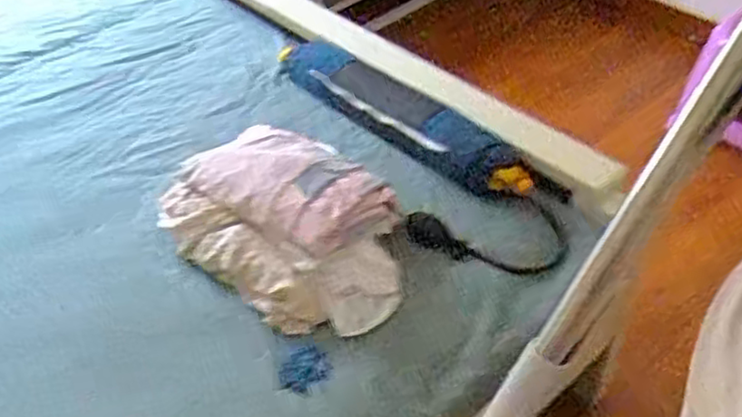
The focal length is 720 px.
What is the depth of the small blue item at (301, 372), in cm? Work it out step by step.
Edges: (278, 369), (332, 369)
True size: about 6.5 cm
Size in pixels = 332 - 278 = 54 px
Depth = focal length * true size / size in pixels = 720 * 6.5 / 54 = 86.7 cm
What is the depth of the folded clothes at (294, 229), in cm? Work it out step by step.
Edges: (157, 222), (401, 220)
True size: about 33.5 cm
Size in pixels = sqrt((401 - 157)^2 + (222 - 220)^2) = 244 px
Depth = focal length * true size / size in pixels = 720 * 33.5 / 244 = 98.9 cm
